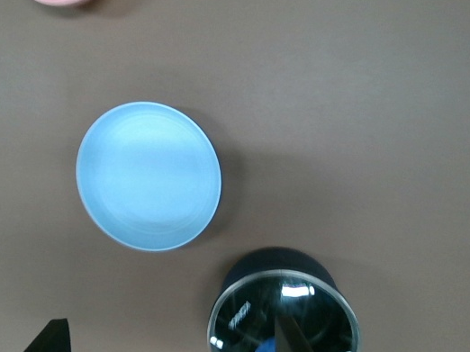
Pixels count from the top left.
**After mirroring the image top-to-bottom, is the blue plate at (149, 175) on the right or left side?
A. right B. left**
B

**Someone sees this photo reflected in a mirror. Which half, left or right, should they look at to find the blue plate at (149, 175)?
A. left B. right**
B

